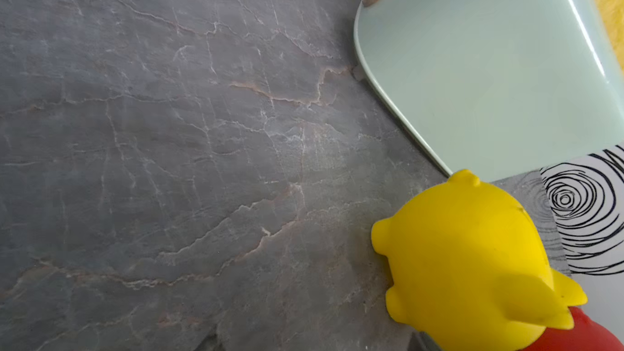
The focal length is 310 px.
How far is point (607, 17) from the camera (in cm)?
22.0
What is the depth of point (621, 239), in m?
0.60
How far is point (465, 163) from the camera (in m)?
0.32
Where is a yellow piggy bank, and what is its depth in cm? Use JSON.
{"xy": [478, 289], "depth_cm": 18.2}
